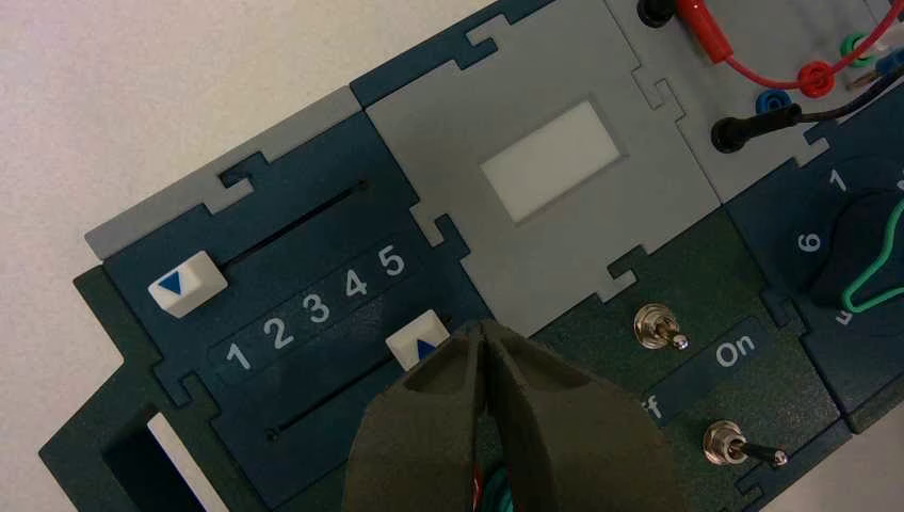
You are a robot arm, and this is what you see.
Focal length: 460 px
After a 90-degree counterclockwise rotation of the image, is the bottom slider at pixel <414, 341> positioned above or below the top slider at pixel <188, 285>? Above.
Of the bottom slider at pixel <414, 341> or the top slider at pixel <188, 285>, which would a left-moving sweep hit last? The top slider.
